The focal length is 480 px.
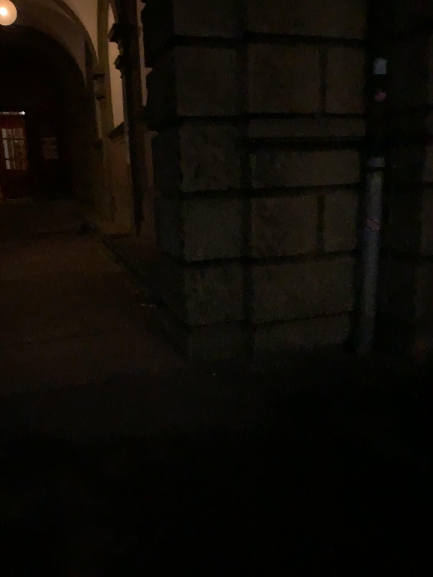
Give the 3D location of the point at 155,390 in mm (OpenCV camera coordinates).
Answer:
(-412, 741, 3311)

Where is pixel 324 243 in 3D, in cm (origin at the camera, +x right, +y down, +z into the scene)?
(84, -30, 371)

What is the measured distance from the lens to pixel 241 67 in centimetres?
331

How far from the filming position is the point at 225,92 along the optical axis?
338 centimetres

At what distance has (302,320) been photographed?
12.5ft

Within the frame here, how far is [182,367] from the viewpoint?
11.9ft

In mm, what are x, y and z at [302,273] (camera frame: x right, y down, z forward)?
(668, -73, 3713)

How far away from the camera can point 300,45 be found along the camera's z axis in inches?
131

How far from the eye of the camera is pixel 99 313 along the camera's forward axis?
4.92 meters

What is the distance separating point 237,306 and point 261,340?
1.11 ft

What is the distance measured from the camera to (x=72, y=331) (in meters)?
4.43

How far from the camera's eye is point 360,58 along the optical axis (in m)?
3.46

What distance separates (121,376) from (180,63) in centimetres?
224

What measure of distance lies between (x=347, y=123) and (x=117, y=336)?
8.55 feet

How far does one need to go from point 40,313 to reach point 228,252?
2317mm

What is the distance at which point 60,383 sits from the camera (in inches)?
136
